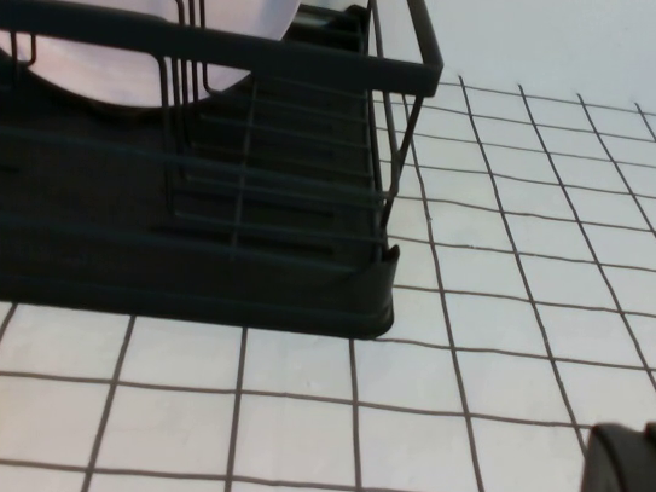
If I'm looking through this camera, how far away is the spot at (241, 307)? About 27.9 cm
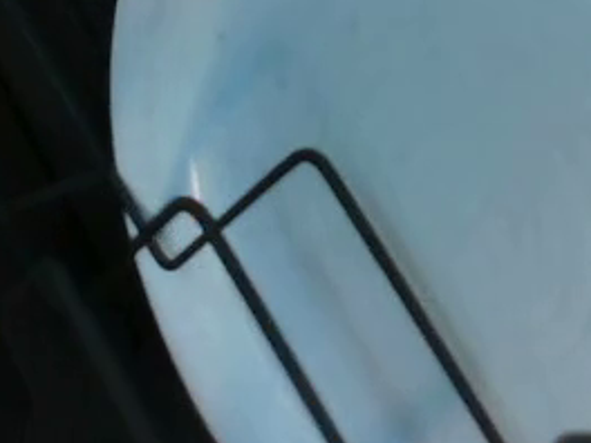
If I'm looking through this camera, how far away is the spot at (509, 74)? About 23.5 cm
